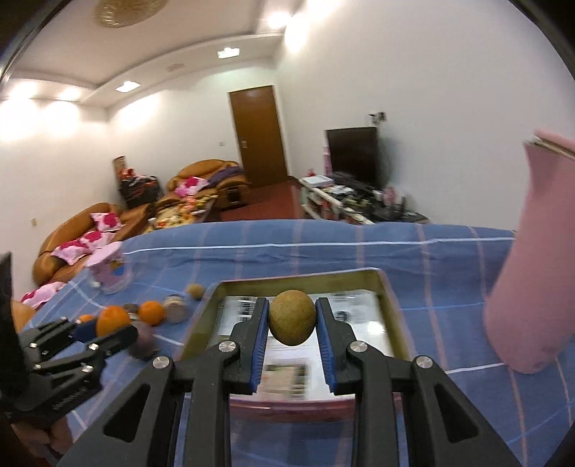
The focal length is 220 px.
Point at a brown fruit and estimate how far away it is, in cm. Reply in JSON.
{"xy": [291, 317], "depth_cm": 10.4}
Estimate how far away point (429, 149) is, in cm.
98.7
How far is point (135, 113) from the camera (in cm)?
300.0
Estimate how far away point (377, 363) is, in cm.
6.4
